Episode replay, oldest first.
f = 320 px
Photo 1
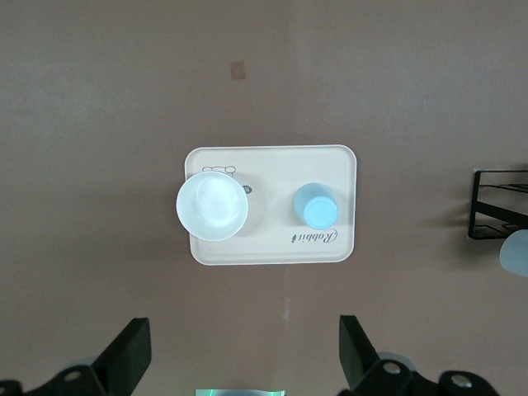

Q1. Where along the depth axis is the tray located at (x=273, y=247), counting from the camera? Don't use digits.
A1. Sixty-one centimetres.

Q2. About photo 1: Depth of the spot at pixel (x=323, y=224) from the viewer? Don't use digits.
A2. Fifty-one centimetres.

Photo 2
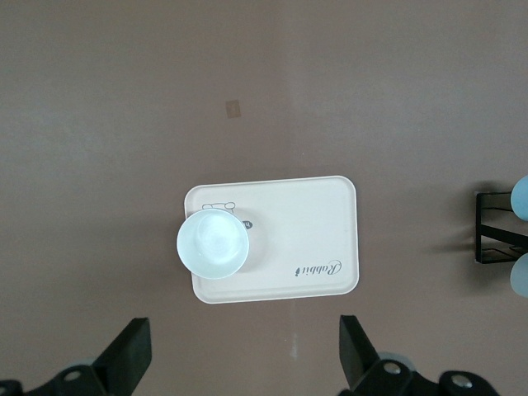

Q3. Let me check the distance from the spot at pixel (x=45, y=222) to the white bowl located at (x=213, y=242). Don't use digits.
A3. Thirty-one centimetres.

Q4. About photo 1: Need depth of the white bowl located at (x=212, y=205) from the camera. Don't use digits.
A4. Fifty-seven centimetres.

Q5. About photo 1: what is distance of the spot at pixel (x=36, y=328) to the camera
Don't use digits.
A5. Sixty-four centimetres.

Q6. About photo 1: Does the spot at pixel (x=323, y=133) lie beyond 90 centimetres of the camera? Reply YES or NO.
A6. NO.

